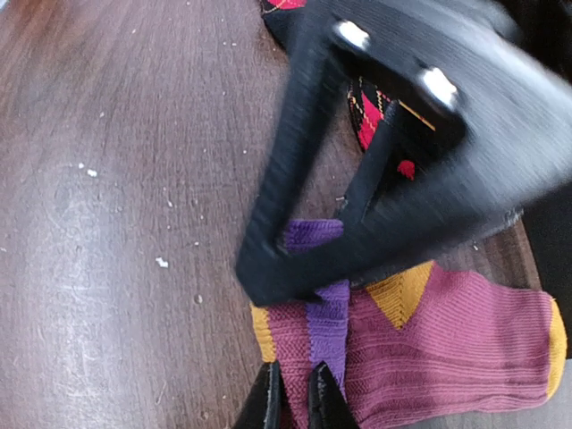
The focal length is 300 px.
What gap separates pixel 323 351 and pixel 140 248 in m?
0.075

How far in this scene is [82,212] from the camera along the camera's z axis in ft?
0.332

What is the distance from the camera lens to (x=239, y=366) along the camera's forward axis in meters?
0.097

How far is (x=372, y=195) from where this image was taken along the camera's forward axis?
0.110 meters

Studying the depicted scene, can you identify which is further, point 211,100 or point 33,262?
point 211,100

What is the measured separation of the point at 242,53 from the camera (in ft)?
0.523

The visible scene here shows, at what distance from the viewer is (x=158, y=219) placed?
0.361 ft

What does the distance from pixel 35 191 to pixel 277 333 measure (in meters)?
0.114

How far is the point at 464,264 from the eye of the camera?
0.475 ft

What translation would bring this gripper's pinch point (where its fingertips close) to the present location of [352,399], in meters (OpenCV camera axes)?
(0.021, 0.014, 0.003)

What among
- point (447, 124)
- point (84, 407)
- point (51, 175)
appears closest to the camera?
point (447, 124)

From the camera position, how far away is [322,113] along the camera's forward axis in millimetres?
65

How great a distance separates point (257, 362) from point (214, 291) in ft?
0.099

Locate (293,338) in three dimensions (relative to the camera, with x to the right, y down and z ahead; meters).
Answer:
(0.001, 0.037, 0.084)

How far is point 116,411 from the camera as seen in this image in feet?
0.254

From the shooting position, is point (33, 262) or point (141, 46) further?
point (141, 46)

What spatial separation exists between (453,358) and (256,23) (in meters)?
0.227

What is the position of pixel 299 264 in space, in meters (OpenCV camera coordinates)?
(0.002, 0.012, 0.066)

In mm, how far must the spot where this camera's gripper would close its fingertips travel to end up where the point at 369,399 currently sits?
33

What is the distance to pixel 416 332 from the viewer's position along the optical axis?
0.379ft

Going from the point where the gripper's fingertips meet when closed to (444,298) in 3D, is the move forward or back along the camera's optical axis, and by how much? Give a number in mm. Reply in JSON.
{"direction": "forward", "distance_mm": 31}

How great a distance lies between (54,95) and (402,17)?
16.1 cm

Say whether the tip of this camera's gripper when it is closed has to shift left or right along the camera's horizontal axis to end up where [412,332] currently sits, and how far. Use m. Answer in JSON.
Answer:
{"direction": "right", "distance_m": 0.050}

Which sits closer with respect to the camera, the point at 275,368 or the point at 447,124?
the point at 447,124

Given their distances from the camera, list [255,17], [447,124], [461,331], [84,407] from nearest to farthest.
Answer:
1. [447,124]
2. [84,407]
3. [461,331]
4. [255,17]

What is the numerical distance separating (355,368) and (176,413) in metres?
0.066

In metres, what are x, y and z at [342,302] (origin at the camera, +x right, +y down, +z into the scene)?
(0.017, 0.029, 0.095)
